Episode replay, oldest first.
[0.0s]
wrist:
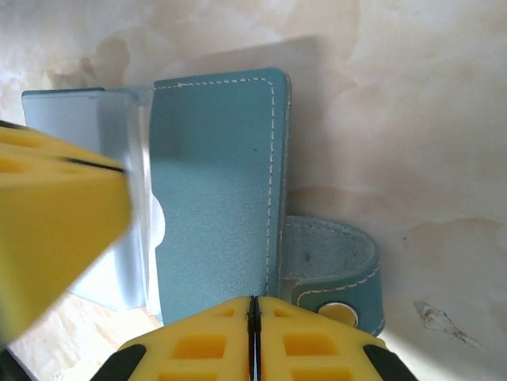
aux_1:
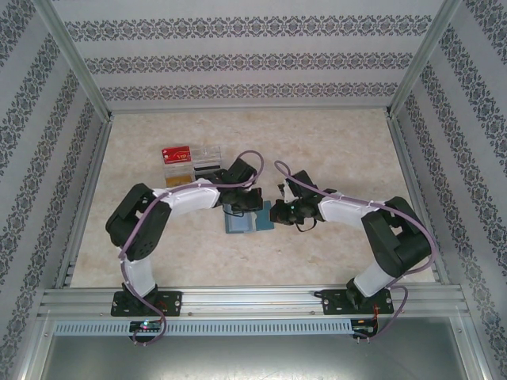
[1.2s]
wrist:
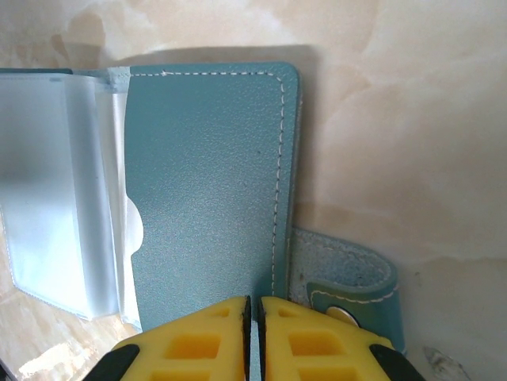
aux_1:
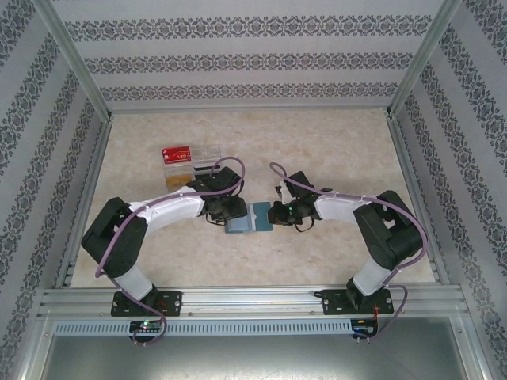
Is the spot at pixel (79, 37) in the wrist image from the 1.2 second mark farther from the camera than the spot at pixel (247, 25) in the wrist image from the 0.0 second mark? yes
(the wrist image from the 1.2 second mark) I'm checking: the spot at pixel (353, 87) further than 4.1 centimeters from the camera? yes
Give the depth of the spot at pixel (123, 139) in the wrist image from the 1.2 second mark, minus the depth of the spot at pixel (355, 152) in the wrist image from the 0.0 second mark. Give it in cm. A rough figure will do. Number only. 2
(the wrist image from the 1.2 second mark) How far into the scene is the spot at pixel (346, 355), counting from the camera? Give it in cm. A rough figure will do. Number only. 6
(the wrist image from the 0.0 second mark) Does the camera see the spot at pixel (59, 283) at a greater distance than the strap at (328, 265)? no
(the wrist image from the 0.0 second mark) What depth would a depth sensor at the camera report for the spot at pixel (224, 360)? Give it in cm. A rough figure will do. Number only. 6
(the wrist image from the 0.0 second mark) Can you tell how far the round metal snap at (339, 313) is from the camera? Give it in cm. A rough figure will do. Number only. 8
